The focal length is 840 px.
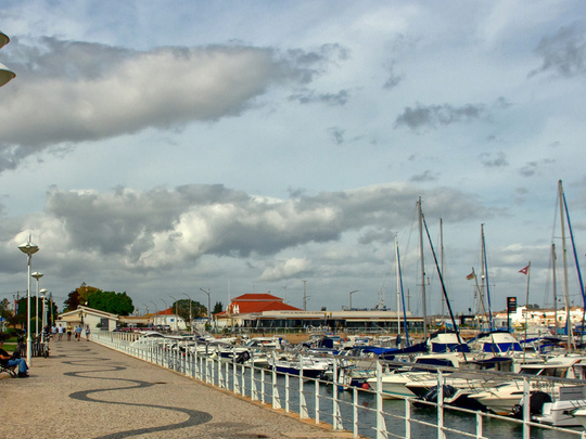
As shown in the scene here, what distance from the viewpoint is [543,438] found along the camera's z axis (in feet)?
85.4

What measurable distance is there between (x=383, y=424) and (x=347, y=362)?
30879 millimetres

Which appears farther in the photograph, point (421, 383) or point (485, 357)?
point (485, 357)

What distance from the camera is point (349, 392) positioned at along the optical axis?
3954 centimetres

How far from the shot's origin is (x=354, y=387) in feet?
39.0

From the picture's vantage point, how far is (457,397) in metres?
29.8

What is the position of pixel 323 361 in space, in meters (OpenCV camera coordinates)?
(1.54, 7.25, 43.25)

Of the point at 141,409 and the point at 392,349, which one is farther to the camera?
the point at 392,349

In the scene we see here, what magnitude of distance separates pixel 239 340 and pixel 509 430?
39333 mm

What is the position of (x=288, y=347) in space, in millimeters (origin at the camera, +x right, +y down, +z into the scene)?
(-319, 7555, 49815)

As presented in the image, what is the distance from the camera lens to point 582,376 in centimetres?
3571

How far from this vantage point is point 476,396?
3089cm

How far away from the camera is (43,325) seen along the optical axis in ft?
187

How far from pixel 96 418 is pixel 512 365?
2810 centimetres

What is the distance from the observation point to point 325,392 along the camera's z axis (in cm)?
3333

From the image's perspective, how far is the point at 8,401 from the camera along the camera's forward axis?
58.9 feet

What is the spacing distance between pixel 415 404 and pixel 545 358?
39.5 feet

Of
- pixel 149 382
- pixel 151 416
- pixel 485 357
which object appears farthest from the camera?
pixel 485 357

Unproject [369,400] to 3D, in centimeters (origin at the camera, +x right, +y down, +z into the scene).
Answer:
(329, 792, 3724)

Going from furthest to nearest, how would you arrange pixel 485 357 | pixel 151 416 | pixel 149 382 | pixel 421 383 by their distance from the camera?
pixel 485 357 → pixel 421 383 → pixel 149 382 → pixel 151 416

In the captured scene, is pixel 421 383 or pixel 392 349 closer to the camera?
pixel 421 383

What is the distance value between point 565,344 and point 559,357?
17510mm

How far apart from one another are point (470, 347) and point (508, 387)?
60.8 feet
